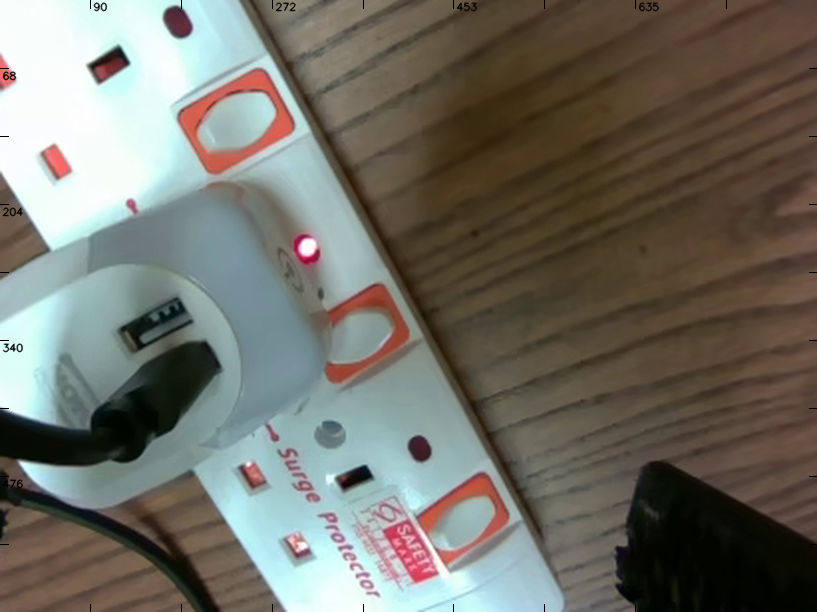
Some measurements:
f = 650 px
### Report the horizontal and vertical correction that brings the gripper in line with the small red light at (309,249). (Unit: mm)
left by 3 millimetres, up by 13 millimetres

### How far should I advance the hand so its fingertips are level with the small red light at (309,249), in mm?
59 millimetres

